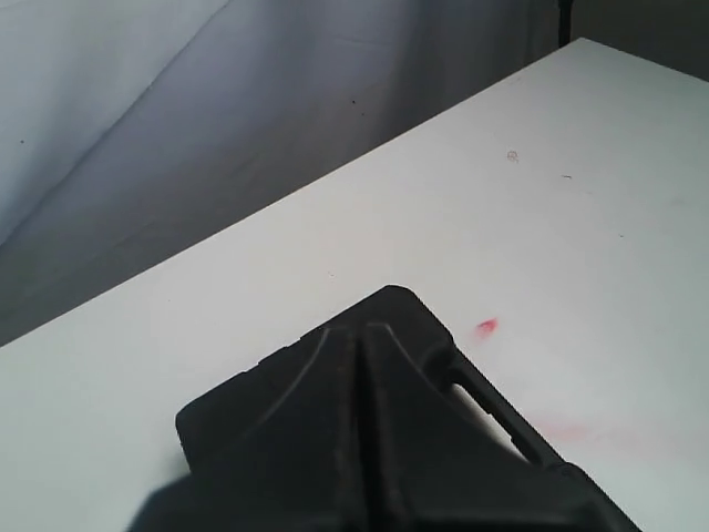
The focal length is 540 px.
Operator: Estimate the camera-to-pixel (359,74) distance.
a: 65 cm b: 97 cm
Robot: b
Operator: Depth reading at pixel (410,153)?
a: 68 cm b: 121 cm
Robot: a
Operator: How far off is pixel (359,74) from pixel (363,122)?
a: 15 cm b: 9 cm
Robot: b
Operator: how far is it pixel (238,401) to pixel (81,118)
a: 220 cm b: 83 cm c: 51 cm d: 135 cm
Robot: c
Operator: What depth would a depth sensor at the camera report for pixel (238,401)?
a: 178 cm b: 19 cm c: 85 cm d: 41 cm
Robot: d
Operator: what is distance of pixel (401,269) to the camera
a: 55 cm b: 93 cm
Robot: a
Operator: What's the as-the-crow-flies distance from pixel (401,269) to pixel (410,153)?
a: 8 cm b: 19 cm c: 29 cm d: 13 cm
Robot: b
